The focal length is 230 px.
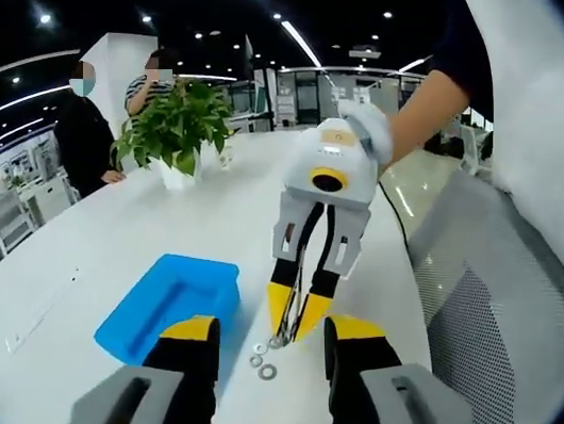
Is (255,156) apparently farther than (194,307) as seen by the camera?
Yes

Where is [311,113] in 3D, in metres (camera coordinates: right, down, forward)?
(0.764, -2.502, 5.301)

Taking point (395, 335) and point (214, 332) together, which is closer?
point (214, 332)

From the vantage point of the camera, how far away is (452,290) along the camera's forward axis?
0.758 feet

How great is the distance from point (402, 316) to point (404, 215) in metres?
2.11

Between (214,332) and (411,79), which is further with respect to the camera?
(411,79)

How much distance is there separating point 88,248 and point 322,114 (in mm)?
5708

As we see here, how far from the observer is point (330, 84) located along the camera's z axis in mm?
4857

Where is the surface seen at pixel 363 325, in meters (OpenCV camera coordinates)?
(0.039, 0.053, 0.092)

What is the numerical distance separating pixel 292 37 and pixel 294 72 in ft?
3.83

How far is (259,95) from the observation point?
1793 millimetres

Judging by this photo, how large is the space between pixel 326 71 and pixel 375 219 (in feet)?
18.32

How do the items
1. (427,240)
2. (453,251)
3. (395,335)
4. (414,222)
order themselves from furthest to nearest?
(414,222) > (427,240) > (453,251) > (395,335)

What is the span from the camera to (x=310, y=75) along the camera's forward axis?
190.00 inches

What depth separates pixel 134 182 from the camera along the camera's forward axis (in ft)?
2.74

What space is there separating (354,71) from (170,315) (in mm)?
5974

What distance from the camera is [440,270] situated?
0.900 feet

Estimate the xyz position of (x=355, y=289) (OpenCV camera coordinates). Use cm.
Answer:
(10.1, 10.4, 28.1)

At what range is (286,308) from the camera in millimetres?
177

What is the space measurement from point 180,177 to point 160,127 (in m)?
0.19

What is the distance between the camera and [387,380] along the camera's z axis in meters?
0.05

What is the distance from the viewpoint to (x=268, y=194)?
23.07 inches

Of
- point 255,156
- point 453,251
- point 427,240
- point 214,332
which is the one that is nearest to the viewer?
point 214,332
